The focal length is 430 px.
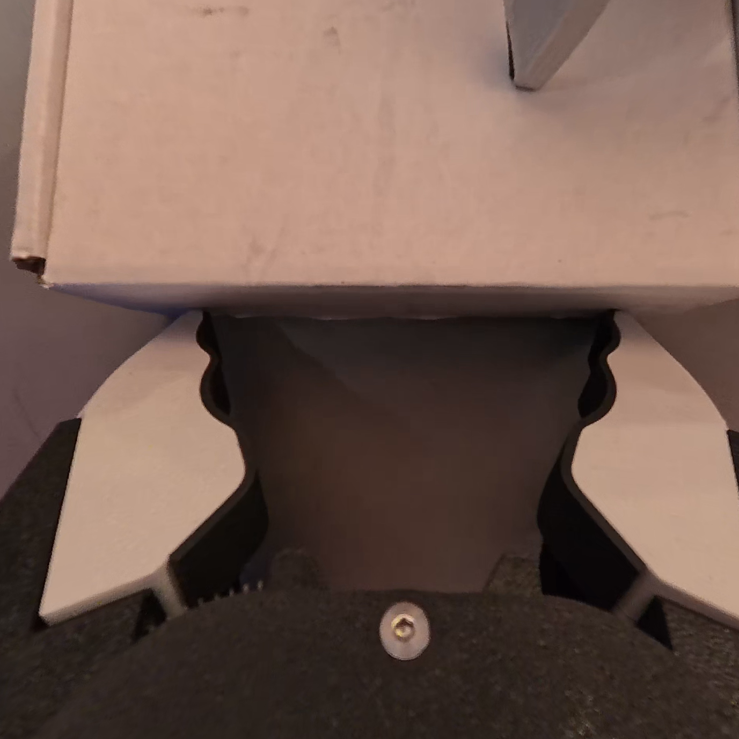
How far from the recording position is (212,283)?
9.0 cm

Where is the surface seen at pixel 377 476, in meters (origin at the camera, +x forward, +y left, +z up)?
(0.138, -0.003, -0.032)

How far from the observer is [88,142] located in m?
0.093

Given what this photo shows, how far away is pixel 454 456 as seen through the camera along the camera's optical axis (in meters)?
0.135

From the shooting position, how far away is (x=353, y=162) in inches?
3.44

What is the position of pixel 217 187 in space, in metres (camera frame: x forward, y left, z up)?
(0.090, 0.031, 0.038)

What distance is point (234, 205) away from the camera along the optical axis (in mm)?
90

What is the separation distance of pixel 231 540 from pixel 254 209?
0.203ft

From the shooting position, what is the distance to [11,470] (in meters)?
0.149

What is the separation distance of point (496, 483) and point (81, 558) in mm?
104

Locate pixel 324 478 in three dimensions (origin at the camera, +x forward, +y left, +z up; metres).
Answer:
(0.139, 0.013, -0.033)

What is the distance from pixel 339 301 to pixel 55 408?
0.103 m

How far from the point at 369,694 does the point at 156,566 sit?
1.33 inches

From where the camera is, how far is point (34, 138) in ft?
0.301

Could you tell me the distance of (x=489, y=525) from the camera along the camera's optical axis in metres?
0.134

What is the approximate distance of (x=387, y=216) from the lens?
8.6 centimetres

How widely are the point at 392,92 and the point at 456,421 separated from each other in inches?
3.64

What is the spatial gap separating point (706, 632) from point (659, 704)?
0.047 ft
